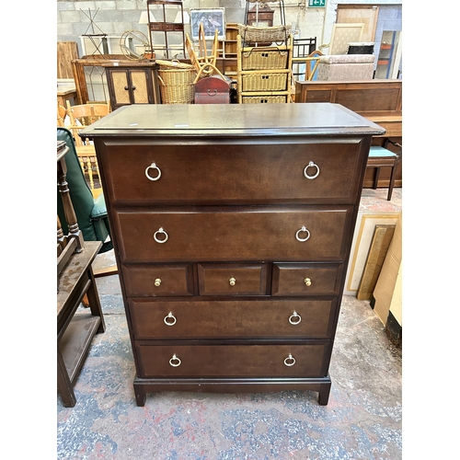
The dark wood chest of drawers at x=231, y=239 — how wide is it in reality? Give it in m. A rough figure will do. 0.76 meters
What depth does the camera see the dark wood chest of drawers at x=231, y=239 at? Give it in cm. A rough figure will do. 135 centimeters
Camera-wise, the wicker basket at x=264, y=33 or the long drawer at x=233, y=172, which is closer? the long drawer
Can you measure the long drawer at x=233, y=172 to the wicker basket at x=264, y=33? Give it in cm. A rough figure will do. 257 centimeters
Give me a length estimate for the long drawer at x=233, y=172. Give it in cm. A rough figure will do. 75 centimeters
